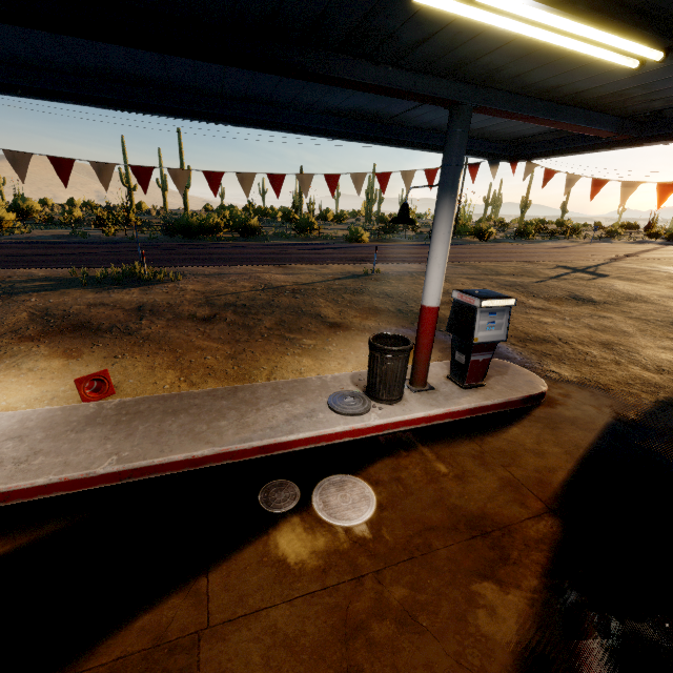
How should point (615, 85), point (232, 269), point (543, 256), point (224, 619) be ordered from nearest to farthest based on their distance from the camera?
point (224, 619), point (615, 85), point (232, 269), point (543, 256)

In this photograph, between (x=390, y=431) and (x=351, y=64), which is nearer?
(x=351, y=64)

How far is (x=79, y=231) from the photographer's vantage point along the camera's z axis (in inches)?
830

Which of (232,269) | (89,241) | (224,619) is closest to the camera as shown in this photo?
(224,619)

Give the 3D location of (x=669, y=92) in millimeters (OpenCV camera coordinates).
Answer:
(3835, -2817, 3877)

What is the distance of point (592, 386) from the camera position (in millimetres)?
6340

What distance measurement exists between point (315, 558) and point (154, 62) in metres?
5.54

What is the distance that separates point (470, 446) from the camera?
175 inches

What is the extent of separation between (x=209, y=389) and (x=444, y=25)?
493 centimetres

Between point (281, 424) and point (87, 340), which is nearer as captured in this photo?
point (281, 424)

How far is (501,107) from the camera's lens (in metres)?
4.18

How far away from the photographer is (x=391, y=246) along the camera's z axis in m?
23.3

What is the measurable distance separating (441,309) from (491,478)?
6675 mm

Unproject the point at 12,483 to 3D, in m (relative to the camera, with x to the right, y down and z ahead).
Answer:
(-3.12, 1.41, 3.23)

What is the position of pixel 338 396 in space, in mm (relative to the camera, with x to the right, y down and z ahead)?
(23, 886, 4930)

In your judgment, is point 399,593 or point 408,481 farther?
point 408,481

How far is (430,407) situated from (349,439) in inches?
52.5

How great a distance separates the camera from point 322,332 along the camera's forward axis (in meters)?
7.89

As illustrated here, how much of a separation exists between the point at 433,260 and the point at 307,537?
12.2 ft

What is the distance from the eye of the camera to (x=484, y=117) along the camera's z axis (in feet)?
17.3

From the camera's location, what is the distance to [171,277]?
11.0 metres

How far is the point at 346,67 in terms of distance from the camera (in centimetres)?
346

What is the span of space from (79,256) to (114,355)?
37.2ft
